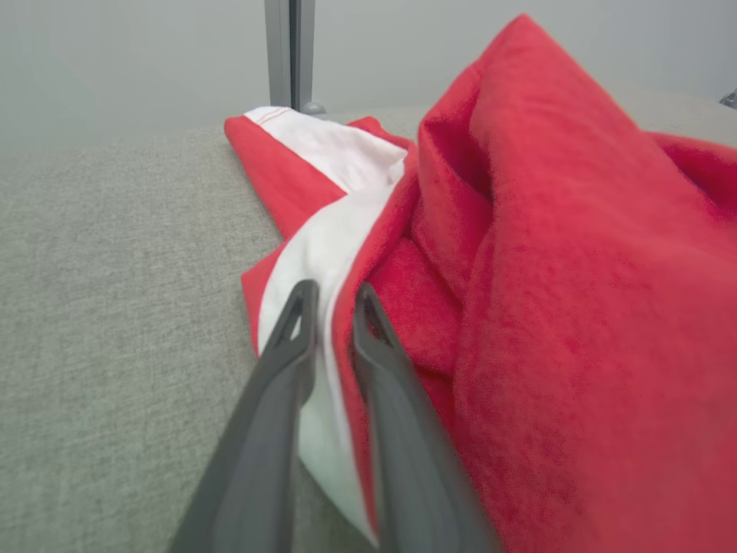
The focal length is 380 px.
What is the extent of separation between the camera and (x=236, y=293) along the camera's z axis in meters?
0.137

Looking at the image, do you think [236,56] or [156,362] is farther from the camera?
[236,56]

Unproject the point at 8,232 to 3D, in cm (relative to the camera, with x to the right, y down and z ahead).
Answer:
(-16.1, -2.0, 15.3)

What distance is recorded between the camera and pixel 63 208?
0.167 m

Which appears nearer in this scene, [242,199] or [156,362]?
[156,362]

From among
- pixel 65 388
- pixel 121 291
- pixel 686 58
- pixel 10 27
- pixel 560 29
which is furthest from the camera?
pixel 686 58

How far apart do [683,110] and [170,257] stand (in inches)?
16.17

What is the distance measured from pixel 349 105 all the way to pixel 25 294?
530mm

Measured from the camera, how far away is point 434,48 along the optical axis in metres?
0.552

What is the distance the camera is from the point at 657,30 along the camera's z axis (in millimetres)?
647

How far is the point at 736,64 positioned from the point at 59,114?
1214 millimetres

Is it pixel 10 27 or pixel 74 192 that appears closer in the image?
pixel 74 192

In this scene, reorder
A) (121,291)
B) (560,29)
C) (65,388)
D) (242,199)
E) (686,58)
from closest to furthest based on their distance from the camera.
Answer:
1. (65,388)
2. (121,291)
3. (242,199)
4. (560,29)
5. (686,58)

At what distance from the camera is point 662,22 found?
63.9cm

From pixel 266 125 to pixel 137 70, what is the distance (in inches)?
13.37

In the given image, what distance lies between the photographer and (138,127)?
0.464 metres

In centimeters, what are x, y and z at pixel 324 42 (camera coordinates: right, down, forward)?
(-5.9, -31.7, 49.4)

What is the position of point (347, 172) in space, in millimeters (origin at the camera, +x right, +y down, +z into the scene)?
(-11, -52, 188)

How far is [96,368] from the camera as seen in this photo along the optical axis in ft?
0.370

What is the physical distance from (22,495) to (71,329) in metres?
0.052

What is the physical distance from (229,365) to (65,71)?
48.9 centimetres

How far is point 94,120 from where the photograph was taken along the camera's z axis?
0.440 metres

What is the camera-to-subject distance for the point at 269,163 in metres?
0.190
